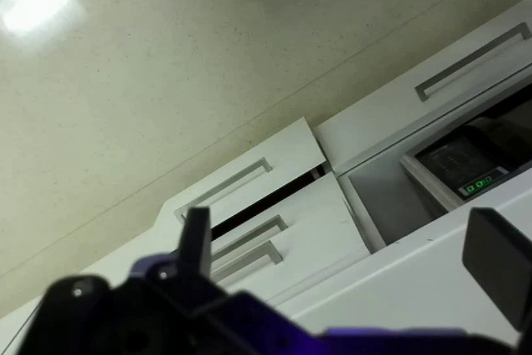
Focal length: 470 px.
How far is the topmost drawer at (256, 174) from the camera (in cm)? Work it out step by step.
Actual size ~ 42.9 cm
Edge pixels: (164, 230), (314, 139)
Size in the image = sqrt((314 - 164)**2 + (230 - 139)**2) = 175 px
Depth = focal length * actual size / size in the image = 470 * 42.9 / 175 = 115.2 cm
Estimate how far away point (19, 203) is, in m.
1.58
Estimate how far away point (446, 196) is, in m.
0.67
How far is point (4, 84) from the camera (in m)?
1.45
